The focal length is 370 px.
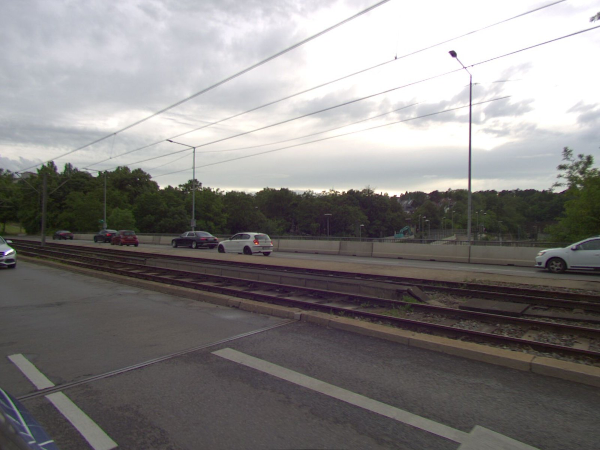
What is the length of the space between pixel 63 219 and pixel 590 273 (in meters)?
87.4

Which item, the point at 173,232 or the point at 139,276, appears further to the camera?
the point at 173,232

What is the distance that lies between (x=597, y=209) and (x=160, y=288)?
64.2 ft

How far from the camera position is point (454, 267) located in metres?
19.6

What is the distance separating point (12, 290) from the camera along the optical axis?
35.3 ft

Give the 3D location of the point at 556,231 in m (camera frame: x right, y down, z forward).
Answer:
(13.35, 0.34, 19.02)

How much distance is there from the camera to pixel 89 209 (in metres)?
70.2

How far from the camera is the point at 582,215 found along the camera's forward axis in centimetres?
1770

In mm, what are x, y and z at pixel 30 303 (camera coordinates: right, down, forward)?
(-6063, 1712, 8646)

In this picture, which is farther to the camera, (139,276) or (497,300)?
(139,276)

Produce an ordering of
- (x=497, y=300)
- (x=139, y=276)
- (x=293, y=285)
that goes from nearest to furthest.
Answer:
(x=497, y=300) < (x=293, y=285) < (x=139, y=276)

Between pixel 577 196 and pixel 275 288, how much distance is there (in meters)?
19.6

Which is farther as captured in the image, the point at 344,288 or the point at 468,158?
the point at 468,158

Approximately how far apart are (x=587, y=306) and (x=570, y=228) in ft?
41.0

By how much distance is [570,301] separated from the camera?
8.85m

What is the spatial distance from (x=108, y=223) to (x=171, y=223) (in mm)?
10900

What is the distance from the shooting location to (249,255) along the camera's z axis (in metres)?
22.4

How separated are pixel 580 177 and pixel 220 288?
2022cm

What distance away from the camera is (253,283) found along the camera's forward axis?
39.4 feet

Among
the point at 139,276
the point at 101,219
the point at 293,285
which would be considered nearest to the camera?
the point at 293,285

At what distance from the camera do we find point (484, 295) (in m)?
10.1

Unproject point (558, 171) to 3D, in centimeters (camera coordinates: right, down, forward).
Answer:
(1446, -290, 2040)

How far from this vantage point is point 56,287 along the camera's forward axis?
36.2ft
